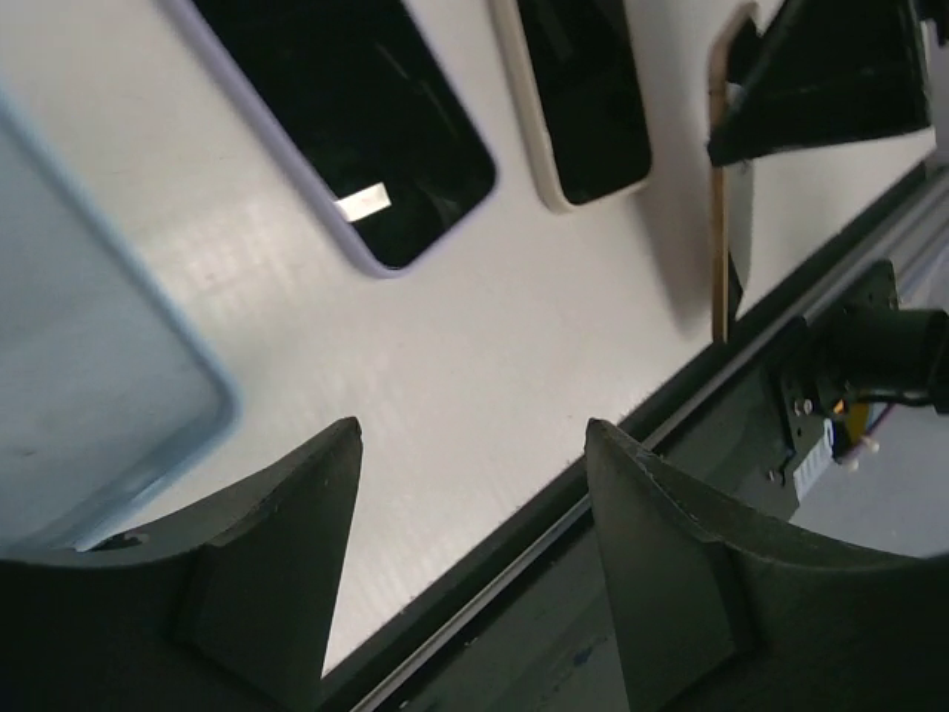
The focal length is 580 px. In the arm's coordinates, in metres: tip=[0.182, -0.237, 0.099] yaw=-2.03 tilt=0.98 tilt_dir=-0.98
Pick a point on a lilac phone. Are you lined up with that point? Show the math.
Lilac phone: pixel (341, 85)
Where the gripper would land, going straight down: (335, 396)
Gap right in the picture ≈ -0.001 m
Gap up in the picture ≈ 0.110 m
Picture right, in the arm's axes = (cos(yaw), sin(yaw)) = (cos(-2.03), sin(-2.03)) = (-0.443, -0.896)
Picture up, in the arm's axes = (-sin(yaw), cos(yaw)) = (0.896, -0.443)
Move = gap right × picture right + gap up × picture up = -0.001 × (-0.443, -0.896) + 0.110 × (0.896, -0.443) = (0.099, -0.048) m
New position = tip + move = (0.182, -0.237) + (0.099, -0.048) = (0.281, -0.285) m
Distance to move = √(0.099² + (-0.048)²) = 0.110 m
Lined up (within 0.02 m)? 0.110 ≥ 0.02, so no
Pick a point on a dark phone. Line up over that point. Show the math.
Dark phone: pixel (579, 37)
Where the gripper would land, going straight down: (335, 396)
Gap right in the picture ≈ 0.113 m
Gap up in the picture ≈ 0.155 m
Picture right, in the arm's axes = (cos(yaw), sin(yaw)) = (cos(-2.03), sin(-2.03)) = (-0.443, -0.896)
Picture up, in the arm's axes = (-sin(yaw), cos(yaw)) = (0.896, -0.443)
Move = gap right × picture right + gap up × picture up = 0.113 × (-0.443, -0.896) + 0.155 × (0.896, -0.443) = (0.089, -0.170) m
New position = tip + move = (0.182, -0.237) + (0.089, -0.170) = (0.271, -0.407) m
Distance to move = √(0.089² + (-0.170)²) = 0.192 m
Already lined up (within 0.02 m)? 0.192 ≥ 0.02, so no
